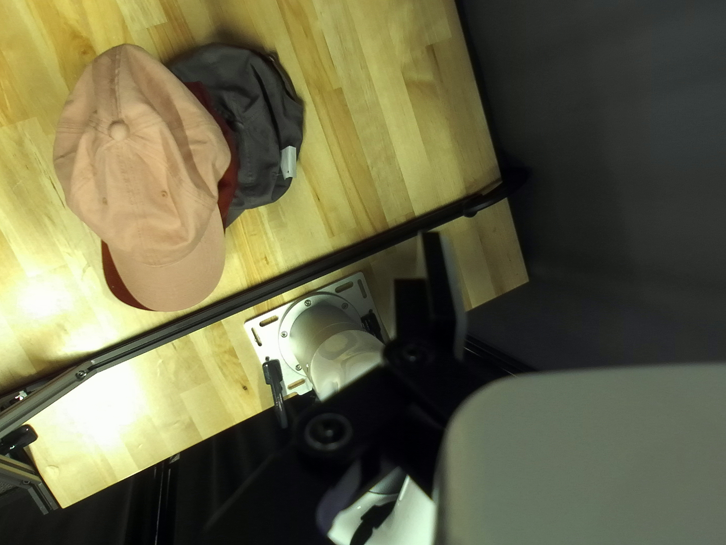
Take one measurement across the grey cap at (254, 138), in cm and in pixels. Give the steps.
True size ≈ 18.6 cm
Opposite edges: (219, 44), (277, 198)
Size in pixels = √((277 - 219)² + (198 - 44)²) = 165 px
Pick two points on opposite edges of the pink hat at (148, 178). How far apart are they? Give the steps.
True size ≈ 16.7 cm
Opposite edges: (86, 223), (219, 128)
Size in pixels = √((219 - 86)² + (223 - 128)²) = 163 px
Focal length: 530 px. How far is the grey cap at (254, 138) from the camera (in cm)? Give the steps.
Depth = focal length · true size / size in pixels = 530 · 18.6 / 165 = 59.7 cm
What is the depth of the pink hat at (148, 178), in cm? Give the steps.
Depth = focal length · true size / size in pixels = 530 · 16.7 / 163 = 54.3 cm
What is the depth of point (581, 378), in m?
0.076
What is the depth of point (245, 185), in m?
0.636
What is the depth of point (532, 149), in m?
0.731
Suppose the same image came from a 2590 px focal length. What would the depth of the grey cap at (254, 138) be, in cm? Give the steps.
Depth = focal length · true size / size in pixels = 2590 · 18.6 / 165 = 292.0 cm
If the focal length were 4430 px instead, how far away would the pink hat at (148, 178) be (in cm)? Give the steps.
Depth = focal length · true size / size in pixels = 4430 · 16.7 / 163 = 453.9 cm
